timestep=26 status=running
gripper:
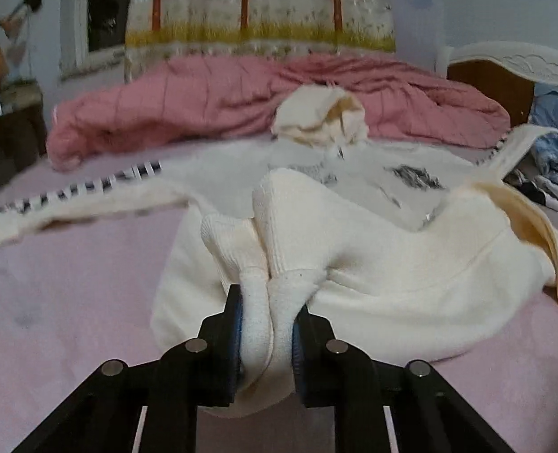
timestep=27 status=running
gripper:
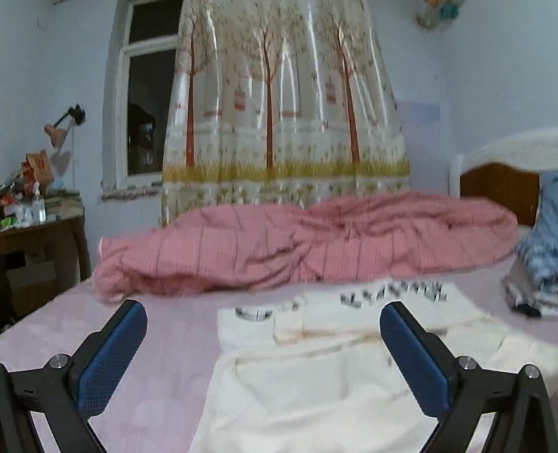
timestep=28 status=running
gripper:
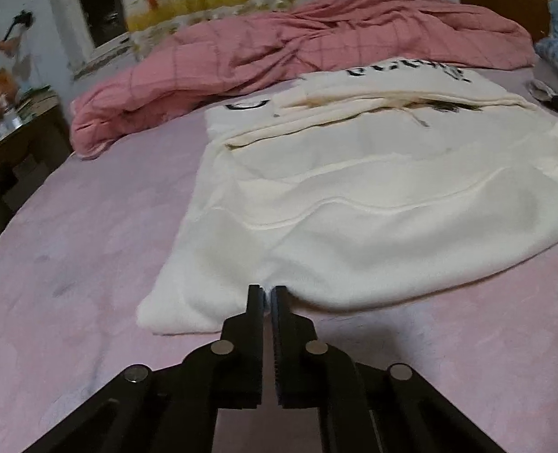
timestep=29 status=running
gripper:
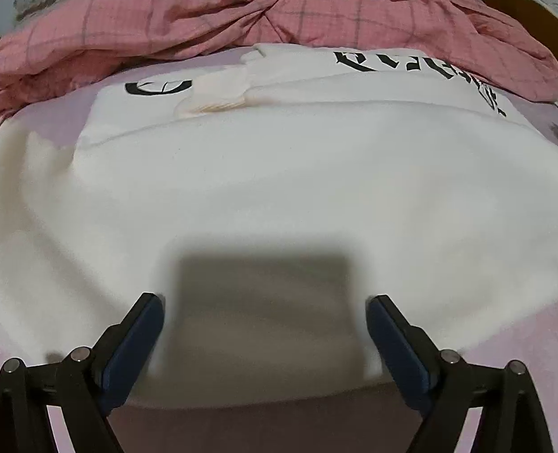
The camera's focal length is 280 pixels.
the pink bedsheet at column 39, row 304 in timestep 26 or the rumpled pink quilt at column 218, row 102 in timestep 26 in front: pink bedsheet
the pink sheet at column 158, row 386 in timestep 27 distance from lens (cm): 35.3
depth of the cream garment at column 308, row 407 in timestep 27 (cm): 31.8
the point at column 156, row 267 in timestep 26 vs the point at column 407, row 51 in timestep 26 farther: point at column 407, row 51 in timestep 26
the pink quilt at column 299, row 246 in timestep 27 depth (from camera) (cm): 90.9
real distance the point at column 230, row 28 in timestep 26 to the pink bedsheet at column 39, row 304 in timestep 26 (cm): 133.7
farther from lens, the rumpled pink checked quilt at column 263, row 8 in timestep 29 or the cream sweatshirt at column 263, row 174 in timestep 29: rumpled pink checked quilt
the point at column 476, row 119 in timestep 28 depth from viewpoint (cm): 30.8
